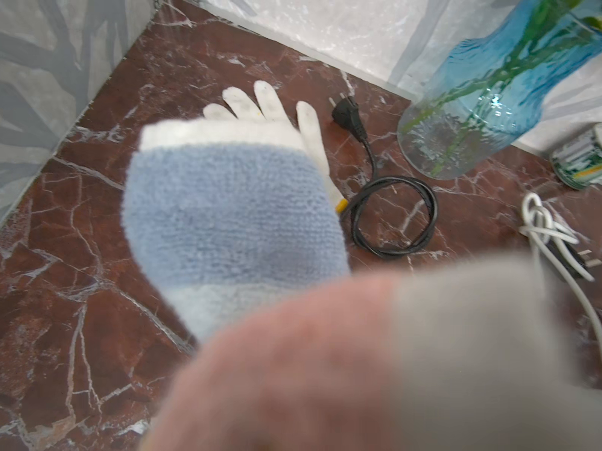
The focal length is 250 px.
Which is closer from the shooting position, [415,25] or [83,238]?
[83,238]

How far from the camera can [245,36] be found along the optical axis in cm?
37.9

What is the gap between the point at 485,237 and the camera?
357 mm

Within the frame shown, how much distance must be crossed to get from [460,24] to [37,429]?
2.013 ft

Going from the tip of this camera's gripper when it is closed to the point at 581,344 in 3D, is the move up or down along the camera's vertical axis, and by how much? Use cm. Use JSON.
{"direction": "down", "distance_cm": 10.0}

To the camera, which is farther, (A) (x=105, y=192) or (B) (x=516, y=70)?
(A) (x=105, y=192)

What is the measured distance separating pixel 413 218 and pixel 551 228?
18.0 cm

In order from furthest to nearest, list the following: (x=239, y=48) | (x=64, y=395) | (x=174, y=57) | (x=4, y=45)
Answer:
(x=239, y=48), (x=174, y=57), (x=4, y=45), (x=64, y=395)

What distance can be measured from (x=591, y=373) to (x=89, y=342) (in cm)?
59.1

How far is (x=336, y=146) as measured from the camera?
1.161 feet

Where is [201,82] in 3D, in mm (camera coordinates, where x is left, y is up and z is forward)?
(134, 180, 341)

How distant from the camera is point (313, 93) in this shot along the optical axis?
37.2 centimetres

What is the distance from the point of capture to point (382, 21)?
35.9cm

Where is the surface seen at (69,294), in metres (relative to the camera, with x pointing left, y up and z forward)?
(0.225, -0.063, 0.249)

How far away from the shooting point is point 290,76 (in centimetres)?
37.3

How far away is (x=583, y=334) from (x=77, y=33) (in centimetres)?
75.3

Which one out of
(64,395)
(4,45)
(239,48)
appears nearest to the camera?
(64,395)

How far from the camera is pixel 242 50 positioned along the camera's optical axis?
0.370 metres

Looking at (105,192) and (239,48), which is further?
(239,48)

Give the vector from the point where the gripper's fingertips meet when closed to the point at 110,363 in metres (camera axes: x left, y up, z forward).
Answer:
(0.180, -0.072, 0.144)

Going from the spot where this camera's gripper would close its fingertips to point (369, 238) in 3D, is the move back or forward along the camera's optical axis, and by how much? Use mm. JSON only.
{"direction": "forward", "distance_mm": 229}

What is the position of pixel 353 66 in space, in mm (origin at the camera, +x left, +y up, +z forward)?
(-87, 244, 413)

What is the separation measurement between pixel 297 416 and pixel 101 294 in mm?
273

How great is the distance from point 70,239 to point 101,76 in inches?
9.32

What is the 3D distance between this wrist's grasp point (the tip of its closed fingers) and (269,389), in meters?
0.027

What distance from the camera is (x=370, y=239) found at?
1.065 feet

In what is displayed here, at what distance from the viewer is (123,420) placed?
0.230 meters
